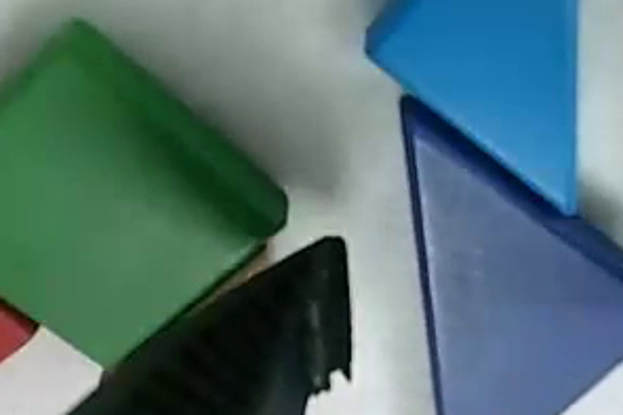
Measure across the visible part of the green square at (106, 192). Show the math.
Actual size: about 3.5 cm
Edge pixels: (13, 304), (182, 102)
Size in pixels = sqrt((182 - 13)^2 + (304 - 102)^2) = 263 px
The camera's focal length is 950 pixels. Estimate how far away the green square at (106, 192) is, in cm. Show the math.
Distance = focal length * actual size / size in pixels = 950 * 3.5 / 263 = 12.6 cm
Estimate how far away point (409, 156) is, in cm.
12.2
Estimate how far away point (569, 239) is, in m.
0.13
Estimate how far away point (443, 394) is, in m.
0.14
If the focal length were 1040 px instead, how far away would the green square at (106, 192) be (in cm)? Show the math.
Distance = focal length * actual size / size in pixels = 1040 * 3.5 / 263 = 13.8 cm
